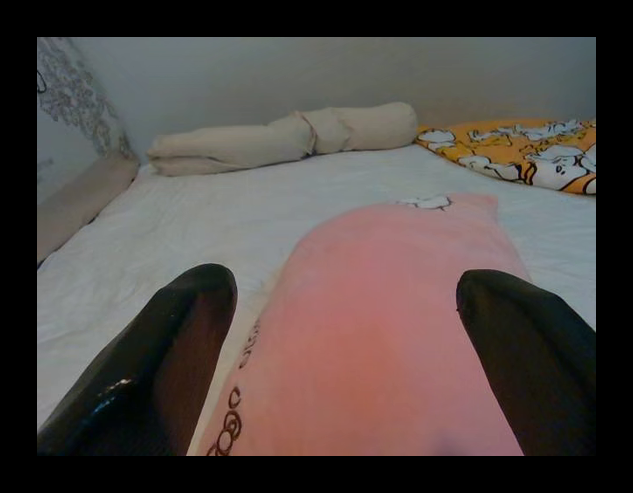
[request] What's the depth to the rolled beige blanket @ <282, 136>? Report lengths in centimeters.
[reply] 101.5 cm
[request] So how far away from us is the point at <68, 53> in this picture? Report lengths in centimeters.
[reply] 93.1 cm
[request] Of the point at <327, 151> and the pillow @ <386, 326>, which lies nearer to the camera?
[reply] the pillow @ <386, 326>
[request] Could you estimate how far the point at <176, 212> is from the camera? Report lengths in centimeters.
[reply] 78.7 cm
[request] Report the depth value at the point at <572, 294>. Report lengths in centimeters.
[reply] 43.0 cm
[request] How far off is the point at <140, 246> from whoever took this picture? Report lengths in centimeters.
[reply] 65.2 cm
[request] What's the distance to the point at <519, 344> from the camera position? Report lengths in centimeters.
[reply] 7.4 cm
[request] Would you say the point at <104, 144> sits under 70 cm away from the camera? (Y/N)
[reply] N
